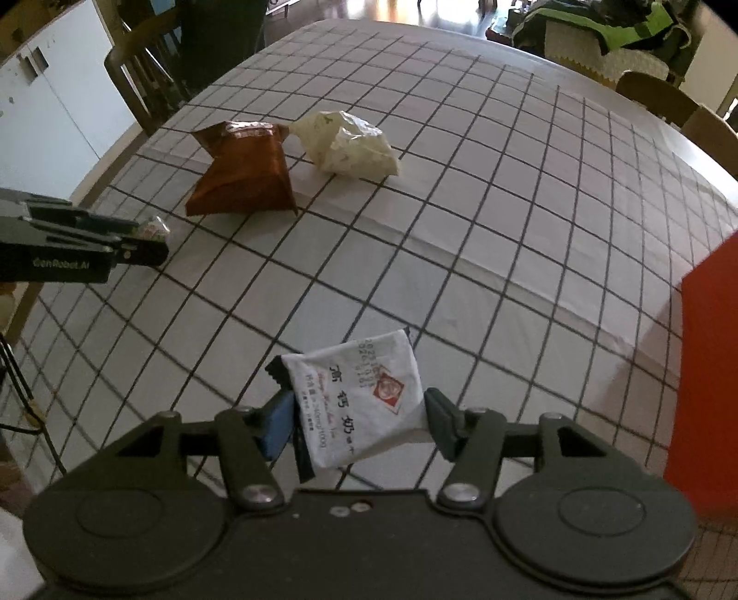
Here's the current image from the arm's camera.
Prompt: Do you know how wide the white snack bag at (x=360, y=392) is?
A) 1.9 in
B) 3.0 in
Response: A)

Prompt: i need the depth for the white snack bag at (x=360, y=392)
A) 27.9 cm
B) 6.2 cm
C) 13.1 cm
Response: C)

